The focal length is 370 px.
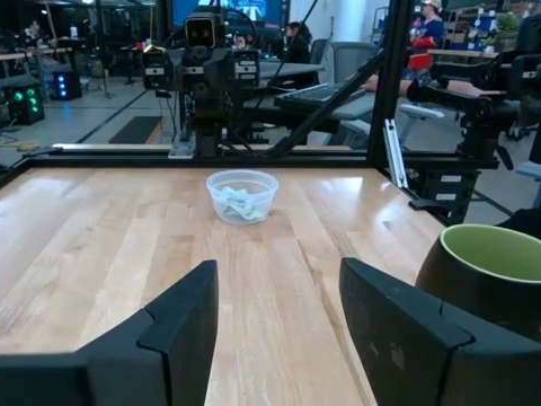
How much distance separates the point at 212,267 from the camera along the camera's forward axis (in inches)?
3.90

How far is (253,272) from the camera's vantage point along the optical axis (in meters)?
0.432

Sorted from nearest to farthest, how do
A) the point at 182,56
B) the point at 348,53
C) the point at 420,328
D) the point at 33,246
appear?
the point at 420,328, the point at 33,246, the point at 182,56, the point at 348,53

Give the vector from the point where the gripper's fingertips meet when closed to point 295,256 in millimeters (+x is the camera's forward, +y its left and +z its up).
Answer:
(359, -30, -48)

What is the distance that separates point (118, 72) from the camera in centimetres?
458.3

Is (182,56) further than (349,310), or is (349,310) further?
(182,56)

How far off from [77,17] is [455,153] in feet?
15.677

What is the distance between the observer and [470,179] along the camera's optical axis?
840 mm

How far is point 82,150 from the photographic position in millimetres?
774

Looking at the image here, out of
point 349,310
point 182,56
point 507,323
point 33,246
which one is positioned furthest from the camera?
point 182,56

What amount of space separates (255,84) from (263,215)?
0.209 meters

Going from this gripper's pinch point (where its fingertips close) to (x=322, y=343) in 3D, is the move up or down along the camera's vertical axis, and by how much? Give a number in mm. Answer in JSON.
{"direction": "down", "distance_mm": 109}

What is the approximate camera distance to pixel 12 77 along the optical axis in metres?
3.581

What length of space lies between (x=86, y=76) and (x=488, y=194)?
4.612 metres

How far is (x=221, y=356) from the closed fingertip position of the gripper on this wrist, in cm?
23.9

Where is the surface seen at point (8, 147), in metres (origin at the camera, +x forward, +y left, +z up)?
(2.932, 2.232, 0.476)

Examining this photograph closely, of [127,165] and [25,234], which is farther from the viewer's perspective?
[127,165]

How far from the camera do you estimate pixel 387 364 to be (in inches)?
3.15

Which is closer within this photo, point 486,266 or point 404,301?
point 404,301

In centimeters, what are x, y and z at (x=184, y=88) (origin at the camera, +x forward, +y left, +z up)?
(57.4, 13.8, 18.2)

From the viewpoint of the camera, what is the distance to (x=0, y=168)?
639mm

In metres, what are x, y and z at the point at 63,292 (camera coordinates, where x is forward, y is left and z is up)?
(0.375, 0.223, -0.097)

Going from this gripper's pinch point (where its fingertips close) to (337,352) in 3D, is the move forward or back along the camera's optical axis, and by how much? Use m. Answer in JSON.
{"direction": "forward", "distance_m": 0.219}

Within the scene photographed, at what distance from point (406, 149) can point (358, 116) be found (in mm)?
230

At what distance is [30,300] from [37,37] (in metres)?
4.636

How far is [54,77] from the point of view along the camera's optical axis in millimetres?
4247

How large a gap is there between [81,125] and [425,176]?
3707mm
